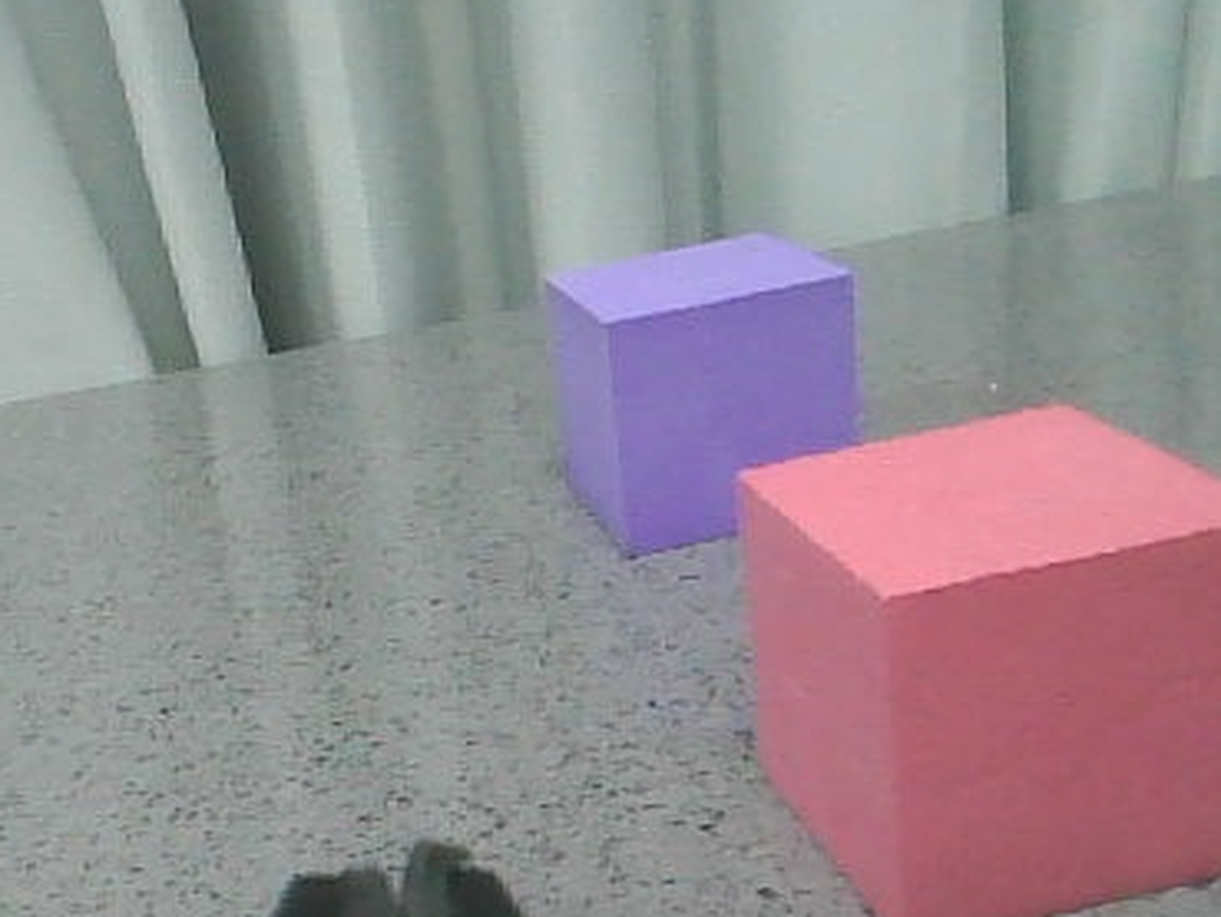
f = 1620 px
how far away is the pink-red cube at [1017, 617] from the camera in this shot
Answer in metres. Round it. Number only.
0.23
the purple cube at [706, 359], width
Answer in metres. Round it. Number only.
0.07
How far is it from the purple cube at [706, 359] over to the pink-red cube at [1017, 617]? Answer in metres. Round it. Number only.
0.17
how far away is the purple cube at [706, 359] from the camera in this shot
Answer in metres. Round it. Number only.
0.38
